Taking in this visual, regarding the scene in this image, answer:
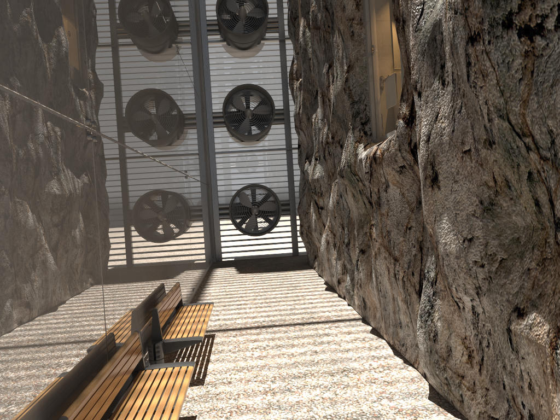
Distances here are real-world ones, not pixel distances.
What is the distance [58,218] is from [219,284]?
864 cm

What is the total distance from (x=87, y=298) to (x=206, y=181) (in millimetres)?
11778

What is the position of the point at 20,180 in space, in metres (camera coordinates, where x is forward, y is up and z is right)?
(2.55, 0.16, -1.36)

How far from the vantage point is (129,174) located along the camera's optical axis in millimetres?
4999

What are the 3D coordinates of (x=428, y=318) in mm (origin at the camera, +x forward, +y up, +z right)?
(4373, -974, 1339)

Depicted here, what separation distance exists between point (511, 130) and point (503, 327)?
135cm

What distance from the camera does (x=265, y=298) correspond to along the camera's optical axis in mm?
9401

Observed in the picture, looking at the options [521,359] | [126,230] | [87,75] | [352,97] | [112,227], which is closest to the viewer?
[521,359]

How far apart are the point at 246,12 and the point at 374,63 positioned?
9595mm

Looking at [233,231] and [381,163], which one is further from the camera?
[233,231]

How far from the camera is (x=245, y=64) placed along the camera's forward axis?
1618cm

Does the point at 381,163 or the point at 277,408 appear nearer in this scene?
the point at 277,408

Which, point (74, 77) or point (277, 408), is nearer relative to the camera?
point (74, 77)

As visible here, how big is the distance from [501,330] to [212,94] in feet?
46.1

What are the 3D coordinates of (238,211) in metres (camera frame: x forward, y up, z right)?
(15.86, -0.06, -1.37)

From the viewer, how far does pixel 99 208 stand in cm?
390

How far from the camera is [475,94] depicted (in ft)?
10.6

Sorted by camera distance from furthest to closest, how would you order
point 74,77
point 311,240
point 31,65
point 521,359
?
point 311,240
point 74,77
point 521,359
point 31,65

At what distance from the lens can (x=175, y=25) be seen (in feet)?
31.8

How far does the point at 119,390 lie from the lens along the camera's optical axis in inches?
140

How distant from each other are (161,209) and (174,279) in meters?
1.33

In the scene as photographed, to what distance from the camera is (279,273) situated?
12620mm

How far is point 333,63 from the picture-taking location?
879cm
